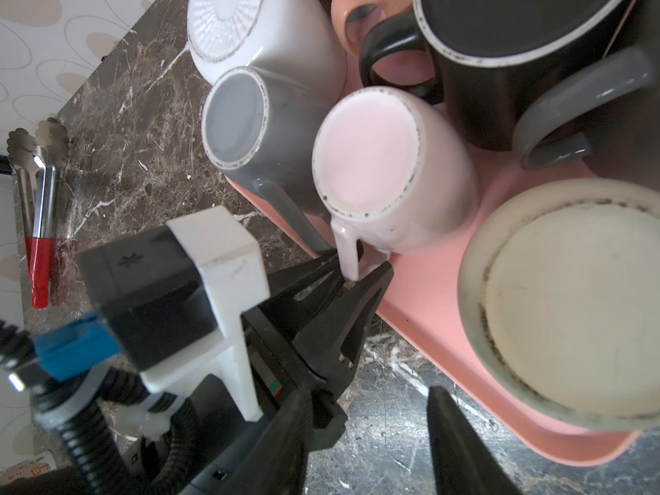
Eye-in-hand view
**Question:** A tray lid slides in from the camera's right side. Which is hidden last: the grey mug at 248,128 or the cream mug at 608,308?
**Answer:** the grey mug

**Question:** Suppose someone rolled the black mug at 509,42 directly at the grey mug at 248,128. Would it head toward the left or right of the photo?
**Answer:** left

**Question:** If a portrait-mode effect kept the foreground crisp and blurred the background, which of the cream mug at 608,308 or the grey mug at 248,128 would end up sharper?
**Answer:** the cream mug

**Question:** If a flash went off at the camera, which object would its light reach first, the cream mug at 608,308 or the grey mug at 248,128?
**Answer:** the cream mug

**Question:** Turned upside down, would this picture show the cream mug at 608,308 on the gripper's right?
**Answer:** no

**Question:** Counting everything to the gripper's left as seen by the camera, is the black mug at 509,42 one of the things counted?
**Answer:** no

